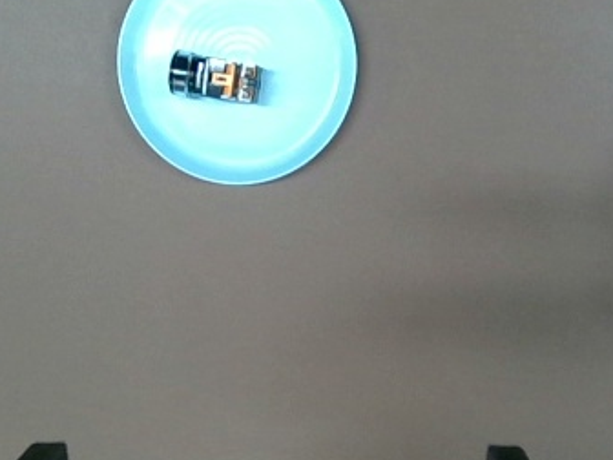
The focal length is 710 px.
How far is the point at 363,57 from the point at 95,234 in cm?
26.3

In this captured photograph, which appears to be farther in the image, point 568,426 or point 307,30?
point 568,426

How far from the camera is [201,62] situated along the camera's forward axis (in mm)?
533

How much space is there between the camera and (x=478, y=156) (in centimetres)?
56.6

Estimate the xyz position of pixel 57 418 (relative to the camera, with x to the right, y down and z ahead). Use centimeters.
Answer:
(-21.7, 16.4, 62.1)

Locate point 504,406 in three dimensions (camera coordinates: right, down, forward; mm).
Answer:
(169, 150, 601)

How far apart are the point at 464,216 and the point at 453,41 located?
0.140 m

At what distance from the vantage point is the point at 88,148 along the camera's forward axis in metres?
0.579

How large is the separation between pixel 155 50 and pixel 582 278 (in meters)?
0.392

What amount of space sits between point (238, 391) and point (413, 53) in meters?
0.316

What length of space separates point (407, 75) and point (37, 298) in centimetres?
35.9

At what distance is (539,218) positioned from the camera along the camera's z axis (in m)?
0.572

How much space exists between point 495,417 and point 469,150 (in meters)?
0.229

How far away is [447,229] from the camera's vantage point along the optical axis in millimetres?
577

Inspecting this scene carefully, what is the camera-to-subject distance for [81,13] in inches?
22.05

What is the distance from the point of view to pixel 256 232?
58.5 cm

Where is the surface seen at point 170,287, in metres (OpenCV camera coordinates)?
(-0.113, 0.048, 0.596)

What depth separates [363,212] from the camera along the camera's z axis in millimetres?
578

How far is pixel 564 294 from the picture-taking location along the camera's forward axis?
583mm

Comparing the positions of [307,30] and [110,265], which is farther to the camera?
[110,265]
